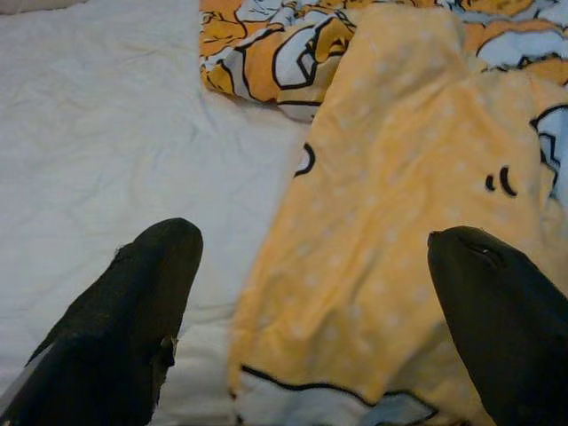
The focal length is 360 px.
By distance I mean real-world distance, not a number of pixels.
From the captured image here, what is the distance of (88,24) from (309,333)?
3.204 feet

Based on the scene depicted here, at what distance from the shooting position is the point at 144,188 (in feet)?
1.387

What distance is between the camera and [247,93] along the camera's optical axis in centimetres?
49.6

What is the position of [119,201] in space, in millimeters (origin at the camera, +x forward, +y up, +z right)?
(415, 16, -193)

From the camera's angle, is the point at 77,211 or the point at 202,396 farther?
the point at 77,211

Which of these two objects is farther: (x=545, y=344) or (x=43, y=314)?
(x=43, y=314)

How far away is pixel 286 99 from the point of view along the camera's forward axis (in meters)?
0.447

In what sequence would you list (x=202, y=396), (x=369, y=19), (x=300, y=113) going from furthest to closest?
1. (x=300, y=113)
2. (x=369, y=19)
3. (x=202, y=396)

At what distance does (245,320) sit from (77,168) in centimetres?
33.0

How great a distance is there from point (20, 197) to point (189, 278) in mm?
470

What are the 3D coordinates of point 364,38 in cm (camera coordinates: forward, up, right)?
(37.8, 18.5, 7.9)

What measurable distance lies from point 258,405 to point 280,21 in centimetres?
62.3

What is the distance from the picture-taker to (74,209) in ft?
1.366

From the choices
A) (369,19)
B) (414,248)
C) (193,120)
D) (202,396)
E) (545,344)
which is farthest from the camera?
(193,120)

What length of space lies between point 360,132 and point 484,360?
0.987 feet

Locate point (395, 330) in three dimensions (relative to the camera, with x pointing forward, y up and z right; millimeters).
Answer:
(269, -86, 79)

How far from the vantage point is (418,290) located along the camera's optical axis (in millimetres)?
269

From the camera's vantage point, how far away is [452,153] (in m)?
0.304

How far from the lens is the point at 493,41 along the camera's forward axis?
1.672 feet

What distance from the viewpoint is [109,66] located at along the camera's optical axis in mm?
693

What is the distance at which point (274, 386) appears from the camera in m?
0.292

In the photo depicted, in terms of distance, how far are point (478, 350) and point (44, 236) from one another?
1.448ft

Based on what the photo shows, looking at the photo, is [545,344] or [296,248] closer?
[545,344]
